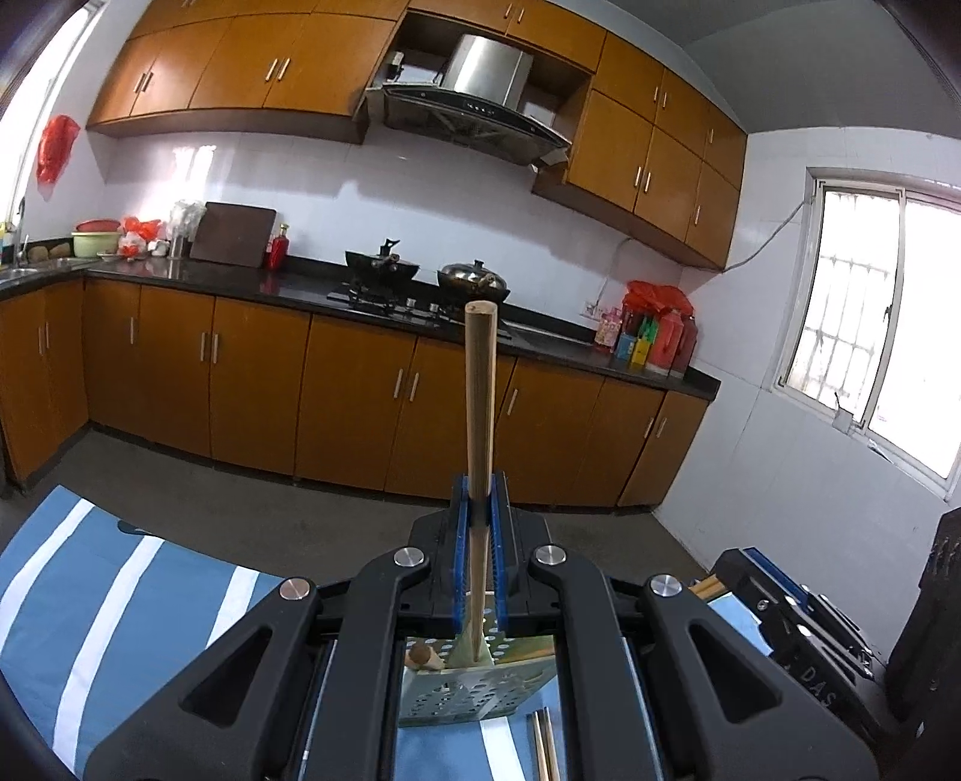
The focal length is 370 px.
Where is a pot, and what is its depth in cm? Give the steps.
Pixel: (465, 283)
Edges: (437, 280), (505, 282)
Apparent size = √((505 - 437)² + (282 - 280)²) = 68 px
Real size ≈ 27.5 cm
Distance from the camera = focal length · real size / apparent size = 370 · 27.5 / 68 = 149.6 cm
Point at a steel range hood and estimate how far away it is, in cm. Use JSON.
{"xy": [472, 109], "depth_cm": 111.4}
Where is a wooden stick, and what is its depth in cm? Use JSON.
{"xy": [478, 313], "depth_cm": 7.9}
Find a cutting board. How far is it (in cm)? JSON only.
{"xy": [232, 231], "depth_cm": 134.6}
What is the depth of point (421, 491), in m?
1.50
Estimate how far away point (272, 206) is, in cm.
141.4
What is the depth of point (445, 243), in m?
1.69
